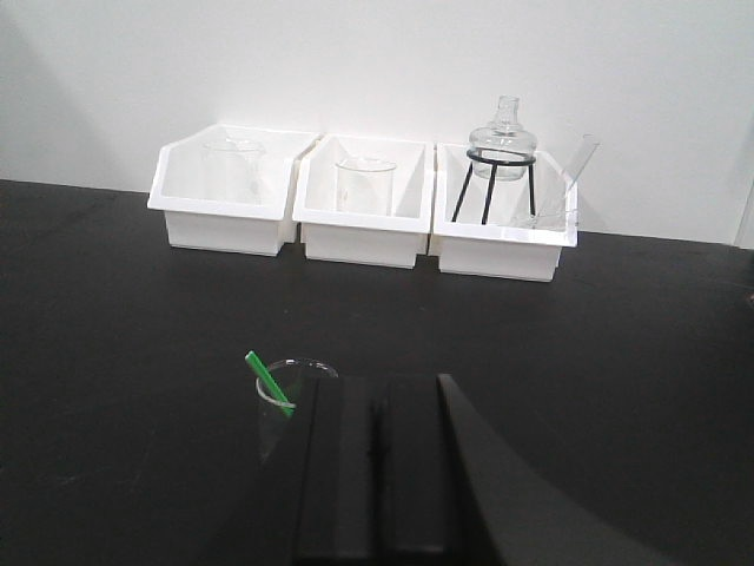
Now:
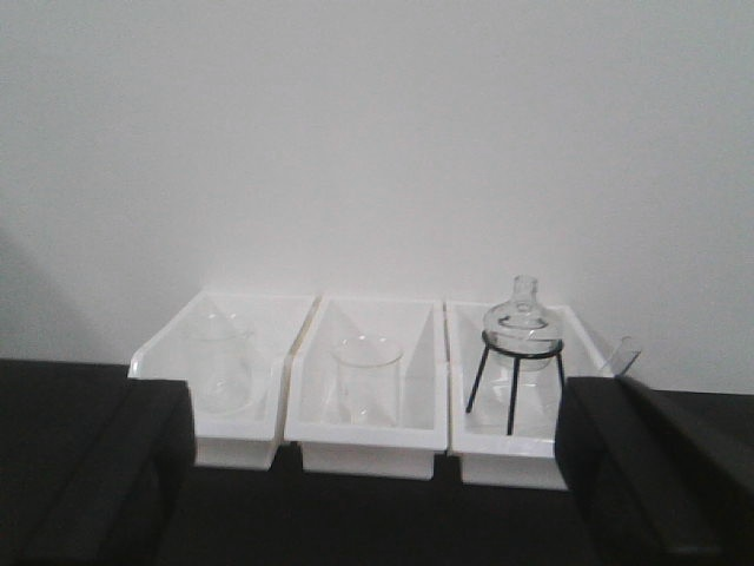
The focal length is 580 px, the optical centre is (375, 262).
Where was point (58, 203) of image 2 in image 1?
[88, 31]
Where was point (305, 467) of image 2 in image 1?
[308, 255]
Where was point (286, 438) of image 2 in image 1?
[293, 219]
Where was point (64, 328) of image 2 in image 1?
[89, 154]
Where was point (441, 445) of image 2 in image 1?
[424, 229]
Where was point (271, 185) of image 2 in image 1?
[284, 22]
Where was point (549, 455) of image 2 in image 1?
[516, 240]
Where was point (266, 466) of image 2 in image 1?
[274, 251]
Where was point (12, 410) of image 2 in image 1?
[46, 210]
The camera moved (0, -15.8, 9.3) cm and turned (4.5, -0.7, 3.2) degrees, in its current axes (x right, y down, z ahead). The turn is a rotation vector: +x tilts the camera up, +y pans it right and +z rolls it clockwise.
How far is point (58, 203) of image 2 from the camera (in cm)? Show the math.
Same point in image 1: (88, 31)
Lens distortion: small
With the camera's turn undone = (88, 31) rotated by (-4.5, 0.7, -3.2) degrees = (93, 99)
Disparity in y = 99 - 203 = -104 px
Pixels from centre = 99 - 262 = -163 px
Depth = (focal length × move down - pixels from centre × move ahead) / disparity = (580 × (-15.8) - (-163) × 9.3) / (-104) = (-9164 - (-1515.9)) / (-104) = -7648.1 / (-104) = 73.5 cm
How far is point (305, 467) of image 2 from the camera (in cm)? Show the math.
Same point in image 1: (308, 255)
Lens distortion: small
With the camera's turn undone = (308, 255) rotated by (-4.5, 0.7, -3.2) degrees = (316, 304)
Disparity in y = 304 - 467 = -163 px
Pixels from centre = 304 - 262 = 42 px
Depth = (focal length × move down - pixels from centre × move ahead) / disparity = (580 × (-15.8) - 42 × 9.3) / (-163) = (-9164 - 390.6) / (-163) = -9554.6 / (-163) = 58.6 cm
